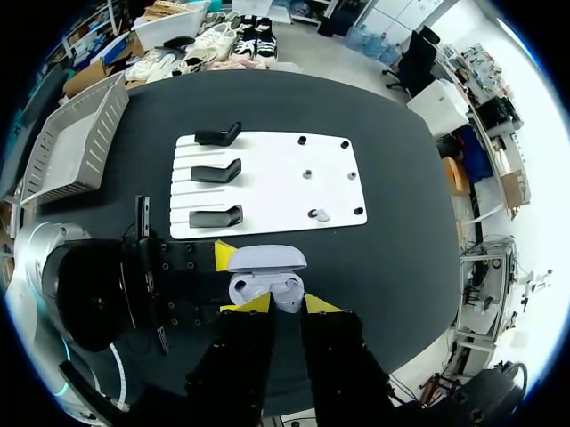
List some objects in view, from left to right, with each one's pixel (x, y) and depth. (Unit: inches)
black plastic handle: [205, 137]; 8.8 in
black plastic handle: [210, 174]; 8.6 in
black plastic handle: [233, 215]; 8.4 in
white plastic board: [287, 181]; 10.6 in

